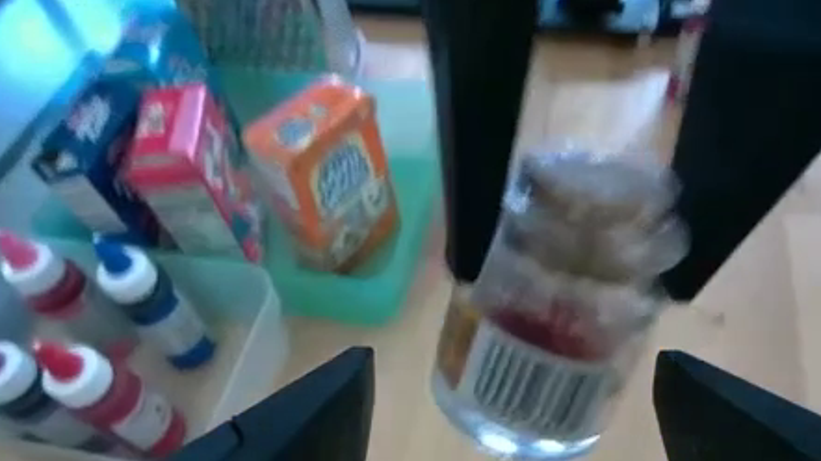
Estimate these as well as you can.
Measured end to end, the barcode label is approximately 2.8 centimeters.
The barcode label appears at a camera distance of 11.3 centimeters.
